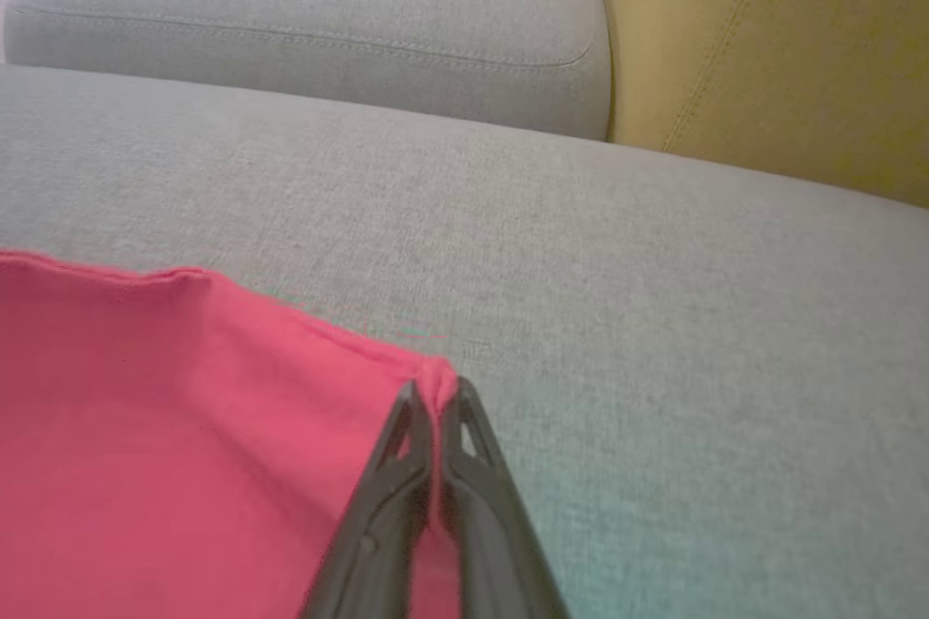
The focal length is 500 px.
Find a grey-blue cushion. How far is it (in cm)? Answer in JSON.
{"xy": [445, 30], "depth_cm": 39.6}
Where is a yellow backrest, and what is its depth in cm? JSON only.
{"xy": [860, 68], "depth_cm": 29.7}
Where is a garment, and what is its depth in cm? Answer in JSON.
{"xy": [79, 433], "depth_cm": 14.0}
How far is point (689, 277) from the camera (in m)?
0.206
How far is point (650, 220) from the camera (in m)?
0.227
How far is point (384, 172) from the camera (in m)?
0.231
